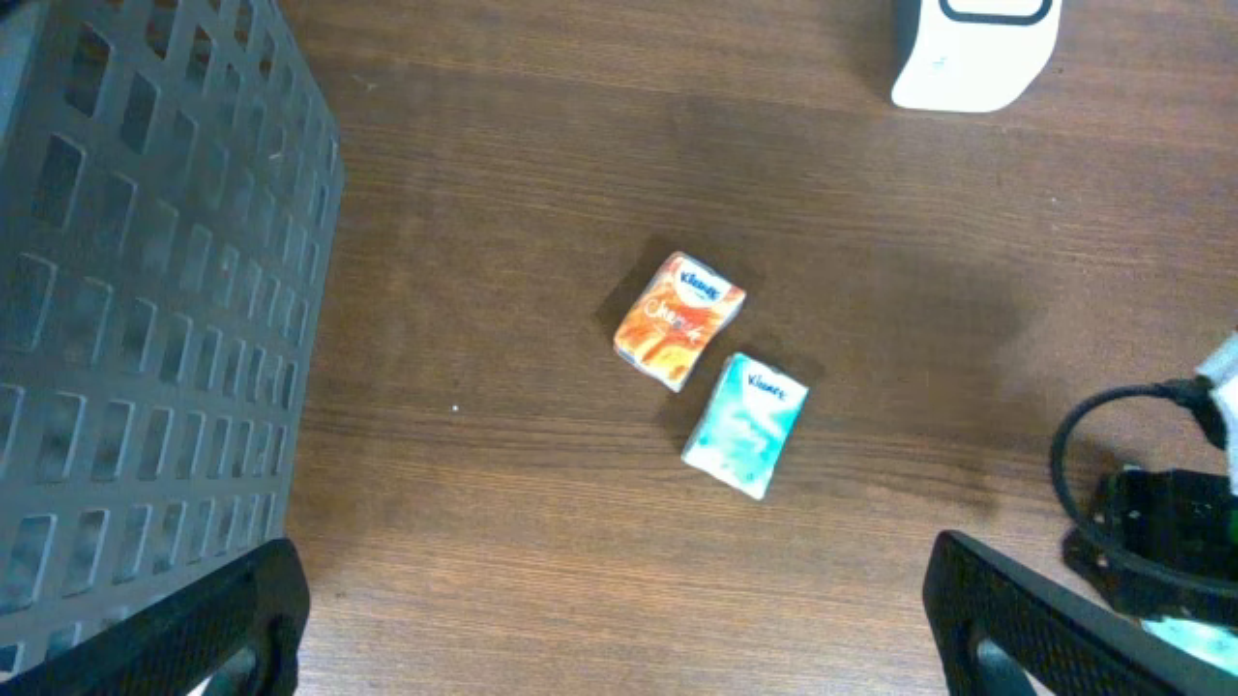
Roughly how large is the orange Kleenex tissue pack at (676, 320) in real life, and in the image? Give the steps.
True size ≈ 7.8 cm
Edges: (642, 369), (711, 271)
Size in the image = sqrt((711 - 642)^2 + (369 - 271)^2) = 120 px
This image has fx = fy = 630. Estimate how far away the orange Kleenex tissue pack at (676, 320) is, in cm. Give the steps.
Distance = focal length * true size / size in the image = 630 * 7.8 / 120 = 41.0 cm
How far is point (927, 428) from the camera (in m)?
0.41
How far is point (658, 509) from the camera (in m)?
0.40
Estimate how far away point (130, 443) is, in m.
0.23
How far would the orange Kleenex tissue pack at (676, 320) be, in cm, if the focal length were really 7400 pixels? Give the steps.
Distance = focal length * true size / size in the image = 7400 * 7.8 / 120 = 481.0 cm
